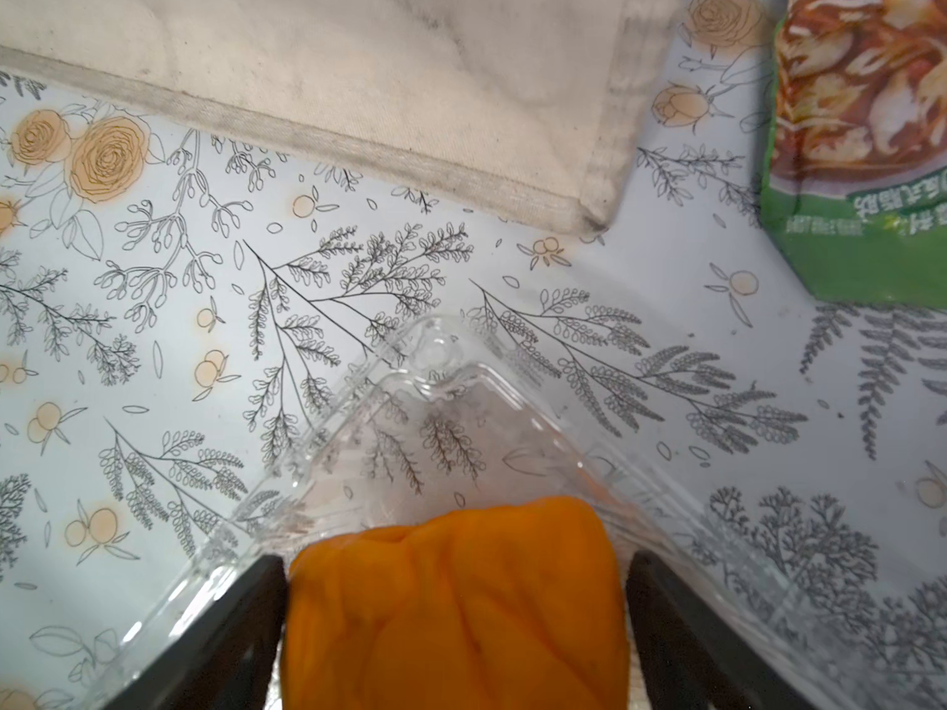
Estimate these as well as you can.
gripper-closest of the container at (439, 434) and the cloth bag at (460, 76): The container
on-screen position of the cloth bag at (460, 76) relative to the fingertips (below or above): Above
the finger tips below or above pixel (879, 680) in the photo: Above
